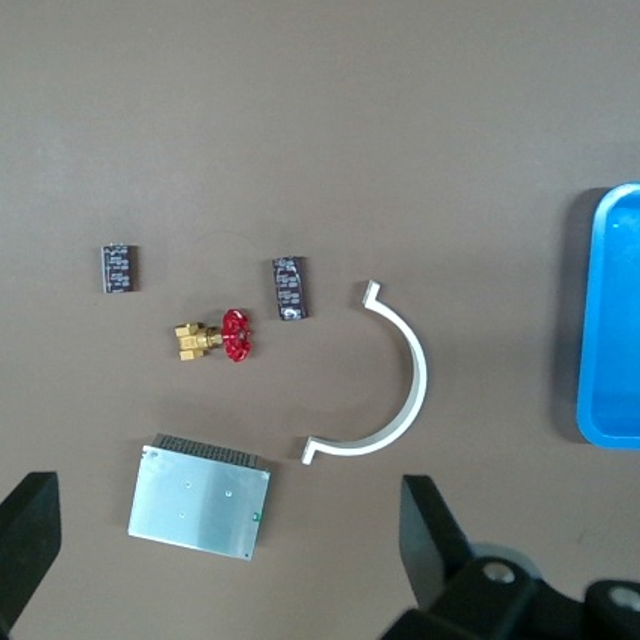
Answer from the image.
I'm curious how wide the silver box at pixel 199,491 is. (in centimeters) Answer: Best guess: 12.7 centimeters.
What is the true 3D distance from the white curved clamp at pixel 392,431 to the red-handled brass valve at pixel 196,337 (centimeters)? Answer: About 21.9 centimeters apart.
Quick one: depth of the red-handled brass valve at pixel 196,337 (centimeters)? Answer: It's 57.8 centimeters away.
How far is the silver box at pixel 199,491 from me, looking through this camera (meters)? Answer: The depth is 0.579 meters.
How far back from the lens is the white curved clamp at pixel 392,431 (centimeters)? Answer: About 58.4 centimeters from the camera.
